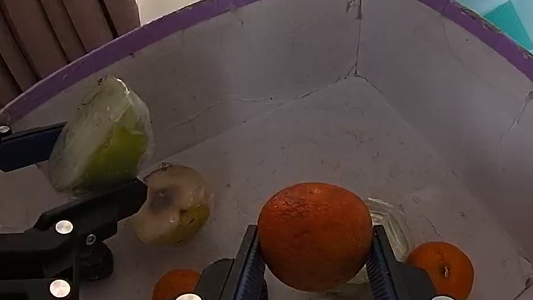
Q1. The round orange near (315, 234) less wide than 75 millimetres? (yes/no)
A1. Yes

